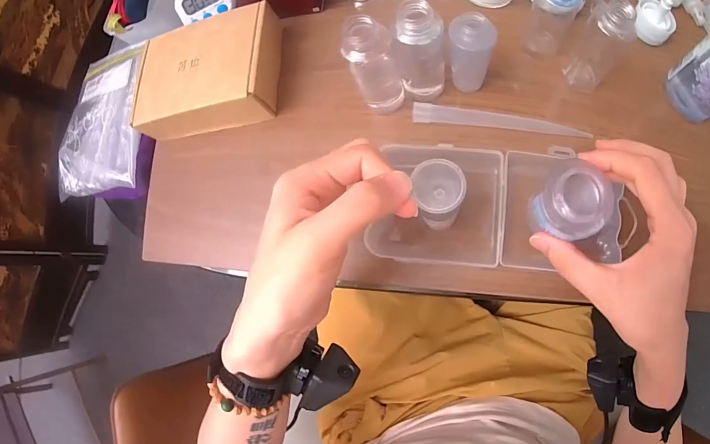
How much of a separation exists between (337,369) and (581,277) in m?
0.178

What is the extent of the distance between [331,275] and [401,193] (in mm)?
57

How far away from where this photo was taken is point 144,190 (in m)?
0.384

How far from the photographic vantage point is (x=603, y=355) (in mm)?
260

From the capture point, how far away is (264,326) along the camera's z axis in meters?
0.200

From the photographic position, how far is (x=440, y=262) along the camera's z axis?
31.1 centimetres

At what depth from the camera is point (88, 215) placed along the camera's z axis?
108.4 cm

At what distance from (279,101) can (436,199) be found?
215 mm

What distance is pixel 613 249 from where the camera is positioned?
0.883ft

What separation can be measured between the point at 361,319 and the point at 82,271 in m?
1.170

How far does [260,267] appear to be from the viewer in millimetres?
203

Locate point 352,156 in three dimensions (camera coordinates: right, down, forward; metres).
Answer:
(-0.002, -0.037, 0.216)

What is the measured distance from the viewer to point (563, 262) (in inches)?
8.60

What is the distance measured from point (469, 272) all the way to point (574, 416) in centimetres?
31.5

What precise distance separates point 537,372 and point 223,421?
385mm

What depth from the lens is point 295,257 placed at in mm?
187

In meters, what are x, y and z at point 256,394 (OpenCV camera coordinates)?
(-0.070, 0.118, 0.241)

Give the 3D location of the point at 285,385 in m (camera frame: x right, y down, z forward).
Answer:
(-0.052, 0.117, 0.257)
